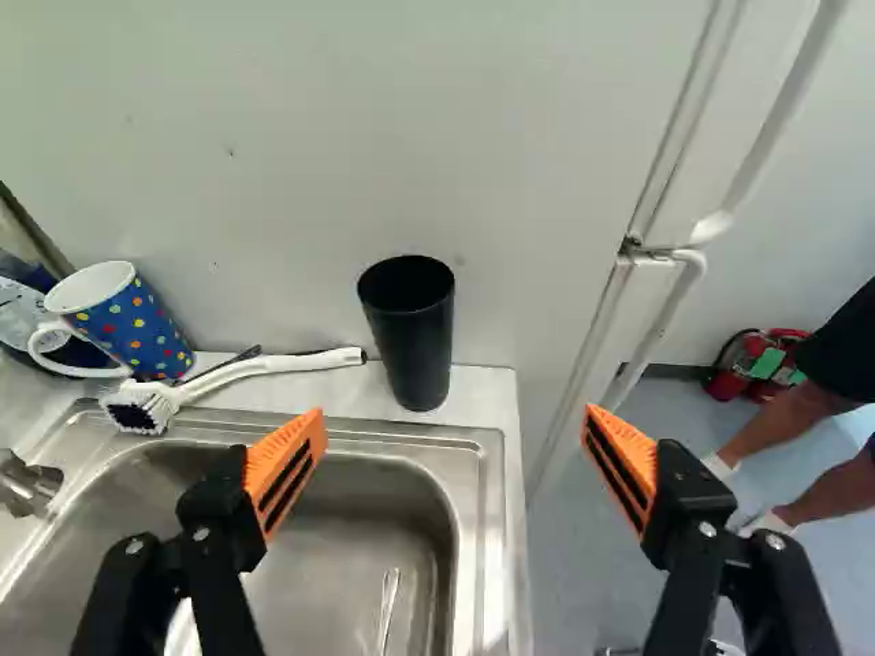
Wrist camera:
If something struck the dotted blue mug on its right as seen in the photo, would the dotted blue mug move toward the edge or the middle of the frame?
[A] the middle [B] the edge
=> B
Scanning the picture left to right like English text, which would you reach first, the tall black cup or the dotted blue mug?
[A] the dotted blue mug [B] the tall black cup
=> A
